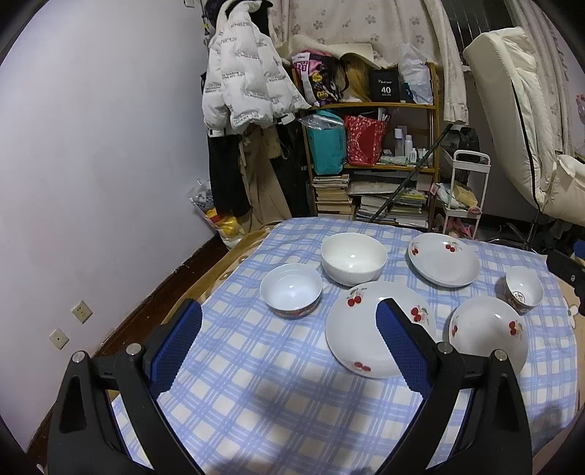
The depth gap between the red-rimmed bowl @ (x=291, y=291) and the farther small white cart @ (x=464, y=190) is 13.7 inches.
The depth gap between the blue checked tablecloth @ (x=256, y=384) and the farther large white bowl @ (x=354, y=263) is 7.4 inches.
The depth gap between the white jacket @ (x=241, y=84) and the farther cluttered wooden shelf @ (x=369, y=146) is 11.5 inches.
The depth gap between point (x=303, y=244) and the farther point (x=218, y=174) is 19.8 inches.
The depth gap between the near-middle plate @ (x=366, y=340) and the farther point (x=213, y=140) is 26.4 inches.
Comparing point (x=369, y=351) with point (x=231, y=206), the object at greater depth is point (x=231, y=206).
